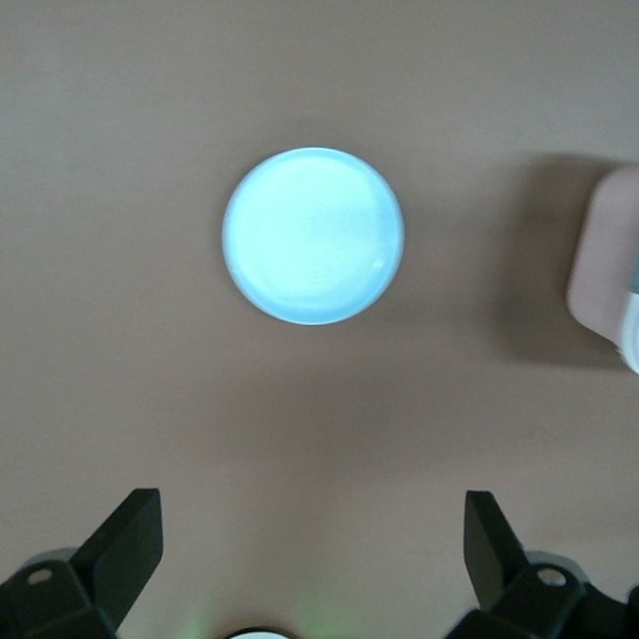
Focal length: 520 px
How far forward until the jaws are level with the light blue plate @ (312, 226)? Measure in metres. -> Looks like 0.401 metres.
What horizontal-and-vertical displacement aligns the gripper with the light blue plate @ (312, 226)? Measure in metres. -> Needs 0.025 metres to the left and 0.133 metres up to point at the light blue plate @ (312, 226).
